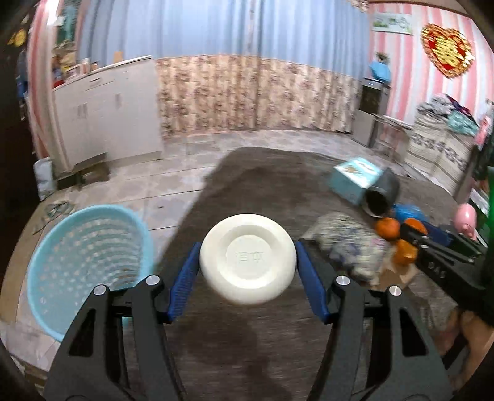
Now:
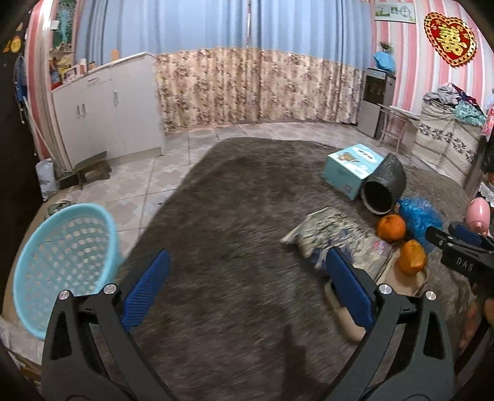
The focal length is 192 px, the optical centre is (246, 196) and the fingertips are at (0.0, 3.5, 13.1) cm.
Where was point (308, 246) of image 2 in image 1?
[324, 242]
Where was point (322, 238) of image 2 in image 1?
[334, 235]
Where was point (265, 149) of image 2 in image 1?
[276, 160]
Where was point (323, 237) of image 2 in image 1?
[335, 234]
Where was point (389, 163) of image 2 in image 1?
[386, 175]
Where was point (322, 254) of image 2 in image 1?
[335, 247]
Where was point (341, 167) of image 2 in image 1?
[345, 178]
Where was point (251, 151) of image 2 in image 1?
[265, 161]
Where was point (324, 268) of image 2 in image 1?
[337, 258]
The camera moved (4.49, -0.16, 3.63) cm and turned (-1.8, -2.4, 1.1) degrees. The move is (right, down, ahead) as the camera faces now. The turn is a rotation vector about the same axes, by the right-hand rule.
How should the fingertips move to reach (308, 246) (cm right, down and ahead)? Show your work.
In image 1: (324, 242)
Lens distortion: too large to triangulate
Estimated depth: about 17.6 cm
Right of the camera: about 6.1 cm
Down from the camera: about 4.9 cm
Offset = (right, down, depth) - fingertips = (6.1, 4.9, 17.6) - (0.0, 3.5, 13.1) = (6.1, 1.4, 4.5) cm
Is that point where the fingertips would close? no
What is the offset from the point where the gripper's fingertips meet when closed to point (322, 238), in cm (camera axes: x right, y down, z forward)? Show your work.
In image 1: (334, 235)
Lens distortion: too large to triangulate
Estimated depth: about 17.8 cm
Right of the camera: about 7.6 cm
Down from the camera: about 4.2 cm
Offset = (right, down, depth) - fingertips = (7.6, 4.2, 17.8) - (0.0, 3.5, 13.1) = (7.6, 0.7, 4.7) cm
Is that point where the fingertips would close? no
